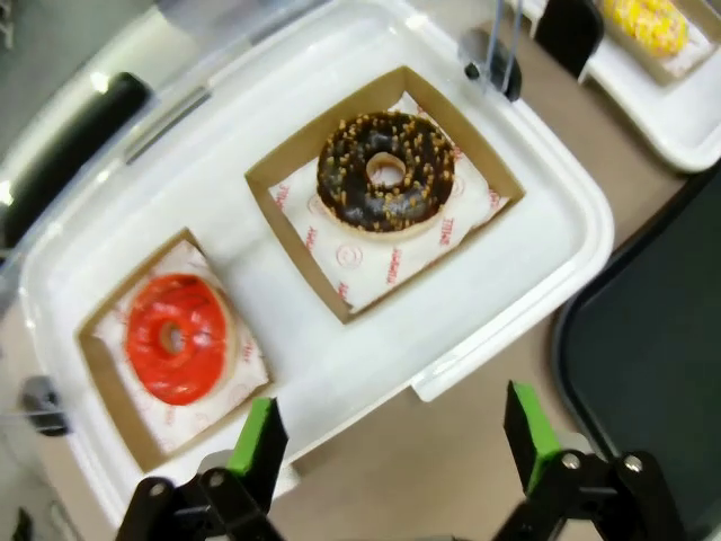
<question>To get to the red-glazed donut at (x=178, y=344), what vertical direction in the photo does the brown cardboard holder at (x=381, y=92) need to move in?</question>
<answer>down</answer>
<question>For the red-glazed donut at (x=178, y=344), the stationary target, which direction must the nut donut at (x=403, y=141) be moved horizontally in the image?</question>
<answer>left</answer>
<question>Which side of the image would the brown cardboard holder at (x=381, y=92) move toward on its way to the black tray at (x=637, y=338), the left or the right?</question>
<answer>right</answer>
<question>I need the image direction: is the black tray at (x=637, y=338) up or down from the nut donut at (x=403, y=141) in this shot?</question>
<answer>down</answer>
<question>Estimate the width of the nut donut at (x=403, y=141): is it below 68 mm?</question>
<answer>nope</answer>
